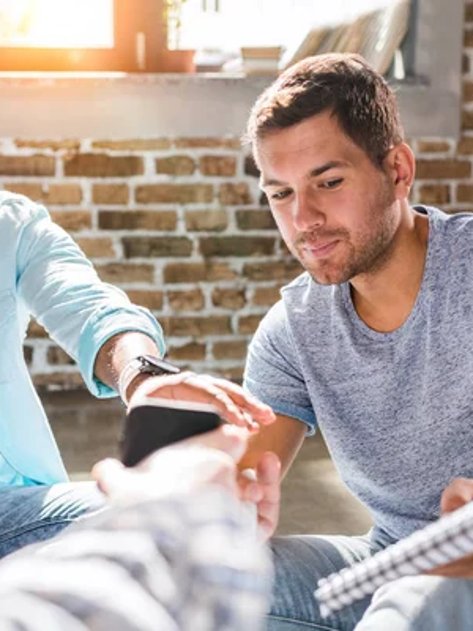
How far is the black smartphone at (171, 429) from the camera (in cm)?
136.0
